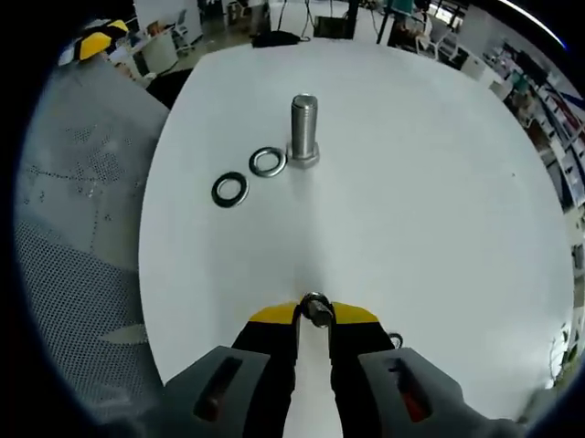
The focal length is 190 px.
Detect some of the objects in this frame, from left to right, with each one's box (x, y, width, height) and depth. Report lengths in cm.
1. metal washer: [211, 172, 39, 36]; 16.7 cm
2. metal washer: [249, 147, 38, 31]; 17.8 cm
3. silver metal bolt: [287, 94, 32, 75]; 15.7 cm

